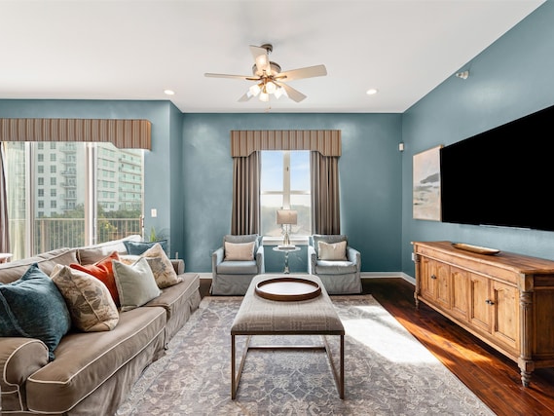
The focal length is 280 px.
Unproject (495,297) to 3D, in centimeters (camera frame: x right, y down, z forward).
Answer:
(172, 70, 212)

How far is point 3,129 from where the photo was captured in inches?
169

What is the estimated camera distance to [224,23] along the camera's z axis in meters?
2.48

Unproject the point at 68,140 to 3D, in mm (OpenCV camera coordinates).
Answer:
(-3080, -997, 4251)

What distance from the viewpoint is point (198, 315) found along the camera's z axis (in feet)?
10.6

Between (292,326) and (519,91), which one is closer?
(292,326)

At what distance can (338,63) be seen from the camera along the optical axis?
313cm

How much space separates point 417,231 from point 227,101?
11.7ft

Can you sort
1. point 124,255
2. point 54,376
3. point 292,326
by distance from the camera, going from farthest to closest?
point 124,255
point 292,326
point 54,376

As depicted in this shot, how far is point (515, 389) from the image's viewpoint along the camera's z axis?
1.83 meters

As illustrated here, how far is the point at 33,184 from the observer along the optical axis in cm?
463

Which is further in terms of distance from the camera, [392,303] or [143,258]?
[392,303]

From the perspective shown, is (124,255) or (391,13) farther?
(124,255)

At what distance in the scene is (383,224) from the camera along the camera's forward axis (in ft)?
15.7

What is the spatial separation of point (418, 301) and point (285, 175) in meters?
2.86

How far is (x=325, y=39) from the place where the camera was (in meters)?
2.68

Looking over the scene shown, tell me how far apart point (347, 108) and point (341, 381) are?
399 centimetres

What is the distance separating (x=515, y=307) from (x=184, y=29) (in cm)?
352

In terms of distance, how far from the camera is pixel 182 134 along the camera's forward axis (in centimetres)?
484

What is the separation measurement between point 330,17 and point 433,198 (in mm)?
2637

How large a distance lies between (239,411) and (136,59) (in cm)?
346

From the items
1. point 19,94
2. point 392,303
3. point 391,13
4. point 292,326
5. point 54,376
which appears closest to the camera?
point 54,376

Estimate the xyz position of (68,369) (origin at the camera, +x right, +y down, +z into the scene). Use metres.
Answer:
(-1.04, 0.81, 1.43)
